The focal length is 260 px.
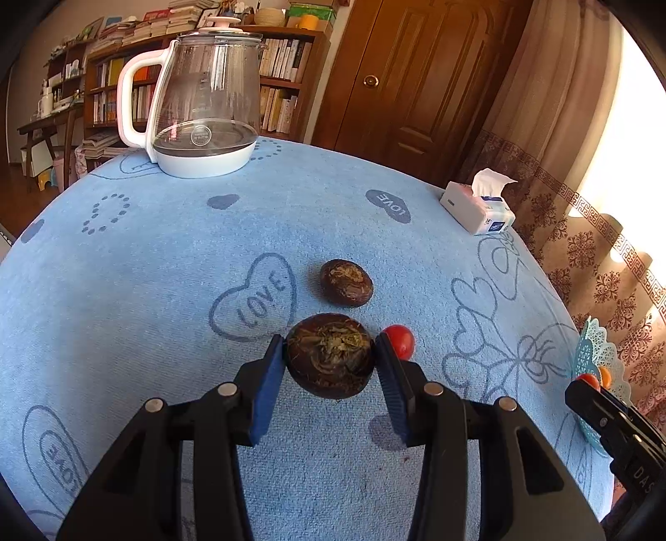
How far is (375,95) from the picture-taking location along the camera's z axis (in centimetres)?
102.9

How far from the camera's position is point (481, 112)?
0.967m

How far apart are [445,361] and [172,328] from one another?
7.84 inches

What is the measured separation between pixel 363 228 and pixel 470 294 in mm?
138

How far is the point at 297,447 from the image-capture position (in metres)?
0.115

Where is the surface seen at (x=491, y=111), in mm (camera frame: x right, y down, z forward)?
(733, -743, 815)

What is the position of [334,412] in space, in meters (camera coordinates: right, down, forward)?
(0.002, 0.081, 0.135)

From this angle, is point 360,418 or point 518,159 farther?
point 518,159

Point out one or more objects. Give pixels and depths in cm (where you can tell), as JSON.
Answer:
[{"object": "small cherry tomato", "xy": [398, 341]}, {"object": "blue tablecloth", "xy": [167, 291], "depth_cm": 15.4}, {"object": "big dark brown water chestnut", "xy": [331, 356]}, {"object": "glass kettle", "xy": [204, 104]}]

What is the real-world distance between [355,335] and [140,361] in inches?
5.03

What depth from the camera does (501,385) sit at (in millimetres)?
172

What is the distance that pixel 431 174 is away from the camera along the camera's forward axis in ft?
4.093

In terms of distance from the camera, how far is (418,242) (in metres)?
0.285

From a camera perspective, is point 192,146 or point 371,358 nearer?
point 371,358

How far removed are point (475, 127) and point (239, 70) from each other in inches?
51.73

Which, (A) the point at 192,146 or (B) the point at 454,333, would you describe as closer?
(B) the point at 454,333

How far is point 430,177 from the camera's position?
4.132ft

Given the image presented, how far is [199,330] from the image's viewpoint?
0.145 meters
